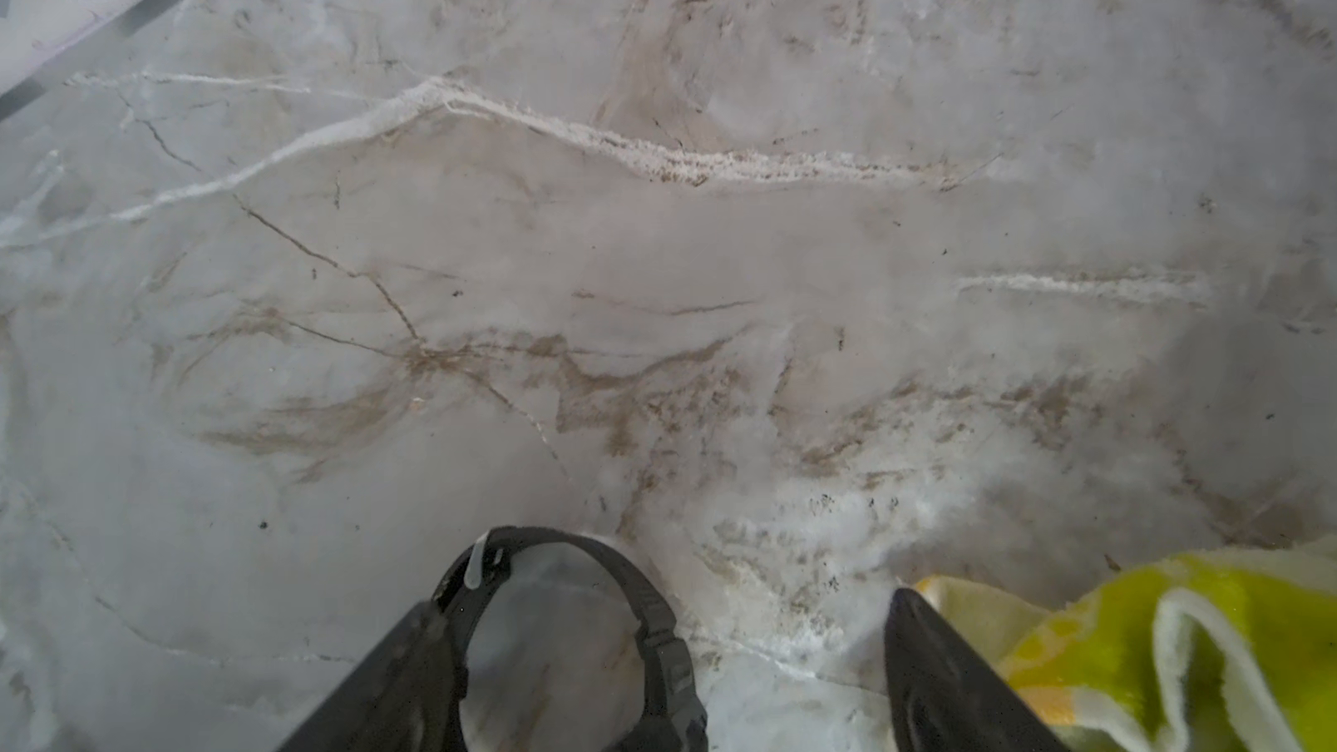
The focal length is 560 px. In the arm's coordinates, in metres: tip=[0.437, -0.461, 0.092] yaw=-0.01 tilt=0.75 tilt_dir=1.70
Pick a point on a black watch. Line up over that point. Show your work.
Black watch: at (664, 655)
Where the gripper would land: (686, 560)
Offset right in the image ≈ -0.005 m
Offset up in the image ≈ -0.018 m
Image right, in the arm's axes = (cos(yaw), sin(yaw)) = (cos(-0.01), sin(-0.01)) = (1.000, -0.010)
Image up, in the arm's axes = (-sin(yaw), cos(yaw)) = (0.010, 1.000)
Move = offset right × image right + offset up × image up = -0.005 × (1.000, -0.010) + (-0.018) × (0.010, 1.000) = (-0.005, -0.018) m
Target = tip + move = (0.437, -0.461) + (-0.005, -0.018) = (0.432, -0.479) m
Length of the move = √((-0.005)² + (-0.018)²) = 0.019 m
Lined up to begin with (within 0.02 m)? 0.019 < 0.02, so yes
